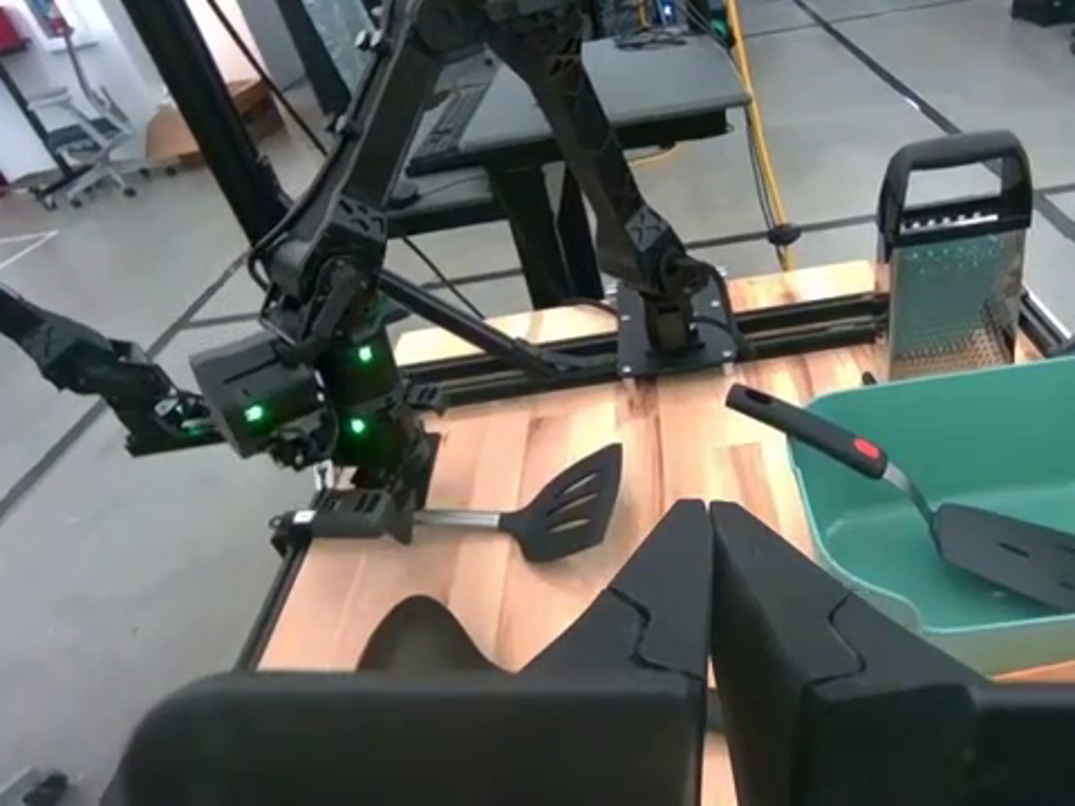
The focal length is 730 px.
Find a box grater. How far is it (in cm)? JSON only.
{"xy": [950, 242], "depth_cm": 58.5}
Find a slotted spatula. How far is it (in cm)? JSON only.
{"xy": [1053, 567], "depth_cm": 49.6}
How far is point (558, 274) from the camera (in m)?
1.28
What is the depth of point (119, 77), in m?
5.21
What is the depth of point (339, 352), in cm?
53.0
